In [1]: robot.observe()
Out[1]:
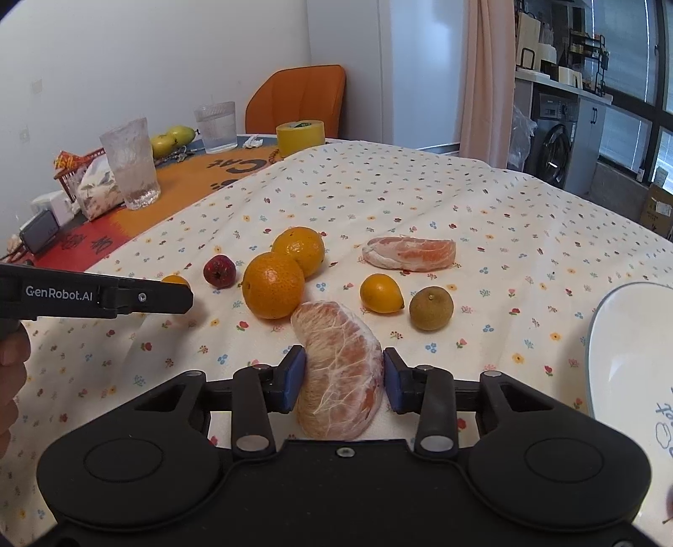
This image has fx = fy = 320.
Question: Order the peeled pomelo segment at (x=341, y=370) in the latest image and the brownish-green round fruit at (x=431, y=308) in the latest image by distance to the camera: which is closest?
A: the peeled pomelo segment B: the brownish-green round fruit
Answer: A

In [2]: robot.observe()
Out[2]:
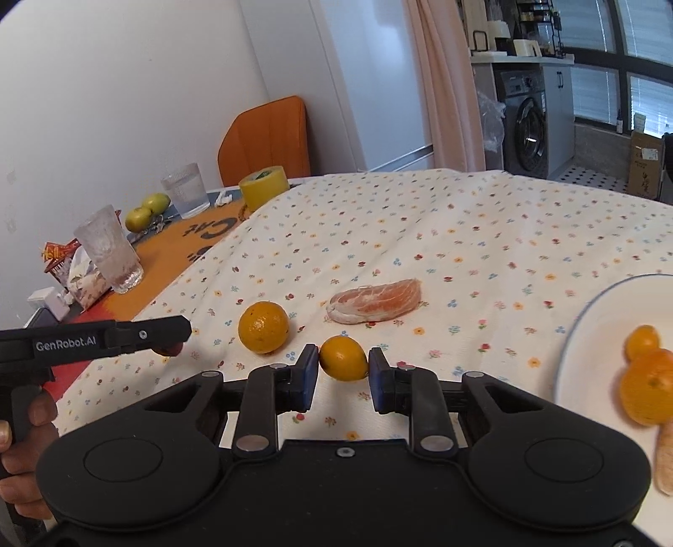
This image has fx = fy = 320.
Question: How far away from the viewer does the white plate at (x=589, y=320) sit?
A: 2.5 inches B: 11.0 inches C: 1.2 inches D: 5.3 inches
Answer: D

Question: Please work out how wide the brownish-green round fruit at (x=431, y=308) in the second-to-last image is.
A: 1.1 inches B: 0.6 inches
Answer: A

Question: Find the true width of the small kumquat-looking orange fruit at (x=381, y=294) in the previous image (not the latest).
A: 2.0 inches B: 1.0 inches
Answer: B

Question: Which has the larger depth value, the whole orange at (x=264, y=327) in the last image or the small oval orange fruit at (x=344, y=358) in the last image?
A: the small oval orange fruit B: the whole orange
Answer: B

